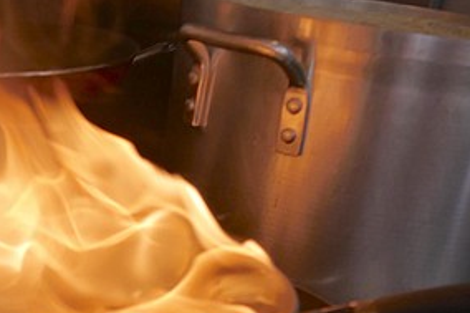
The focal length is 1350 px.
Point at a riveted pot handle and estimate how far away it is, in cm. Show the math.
Location: (262, 50)
Edges: (179, 38), (306, 115)
Size in pixels = √((306 - 179)² + (115 - 38)²) = 149 px
True size ≈ 12.2 cm
Distance = focal length · true size / size in pixels = 1350 · 12.2 / 149 = 110.5 cm
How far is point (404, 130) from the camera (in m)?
1.074
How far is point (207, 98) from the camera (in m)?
1.169
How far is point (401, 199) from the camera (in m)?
1.101
